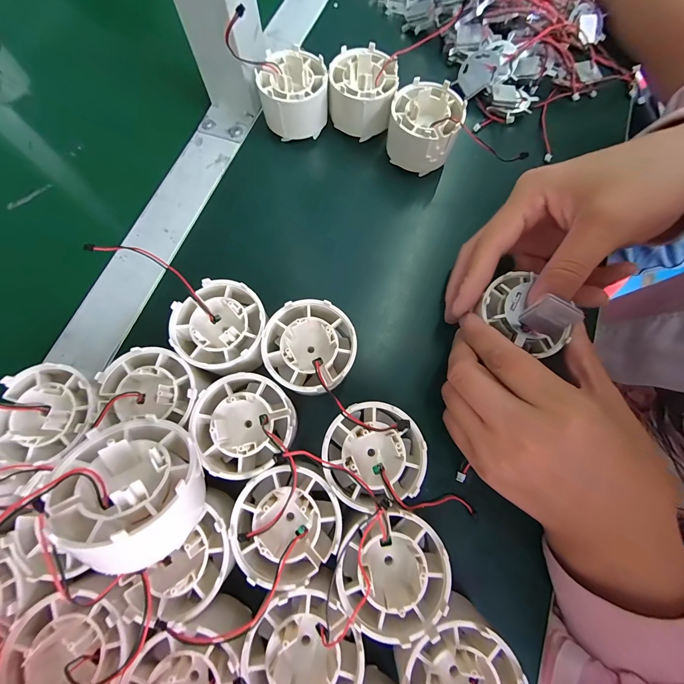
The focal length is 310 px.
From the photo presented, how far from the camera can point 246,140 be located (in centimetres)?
25.1

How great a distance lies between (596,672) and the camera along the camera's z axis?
14.8cm

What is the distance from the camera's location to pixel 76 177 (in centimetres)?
55.7

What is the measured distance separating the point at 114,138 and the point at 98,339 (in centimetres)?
61.7

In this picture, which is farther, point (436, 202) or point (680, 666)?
point (436, 202)

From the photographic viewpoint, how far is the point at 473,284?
0.181 m

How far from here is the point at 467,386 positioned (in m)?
0.160

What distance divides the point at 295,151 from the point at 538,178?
0.186 metres

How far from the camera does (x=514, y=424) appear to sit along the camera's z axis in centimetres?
14.3

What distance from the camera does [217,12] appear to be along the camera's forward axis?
19.7 centimetres

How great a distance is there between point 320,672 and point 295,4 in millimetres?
518

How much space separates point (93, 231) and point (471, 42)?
2.180 ft

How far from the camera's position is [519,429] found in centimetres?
14.1

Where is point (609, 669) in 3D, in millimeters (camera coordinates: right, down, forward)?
(129, 158, 150)

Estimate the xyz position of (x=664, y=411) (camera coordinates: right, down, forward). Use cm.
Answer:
(20.9, 4.5, 20.1)

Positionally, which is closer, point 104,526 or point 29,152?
point 104,526

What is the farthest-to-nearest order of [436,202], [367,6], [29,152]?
[29,152]
[367,6]
[436,202]

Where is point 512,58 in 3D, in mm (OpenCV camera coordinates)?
(144, -240, 263)

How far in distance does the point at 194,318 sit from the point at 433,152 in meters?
0.201

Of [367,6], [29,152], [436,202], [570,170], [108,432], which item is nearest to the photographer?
[108,432]

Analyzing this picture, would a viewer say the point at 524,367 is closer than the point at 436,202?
Yes

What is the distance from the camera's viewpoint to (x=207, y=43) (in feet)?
0.708

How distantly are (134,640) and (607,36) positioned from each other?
552mm
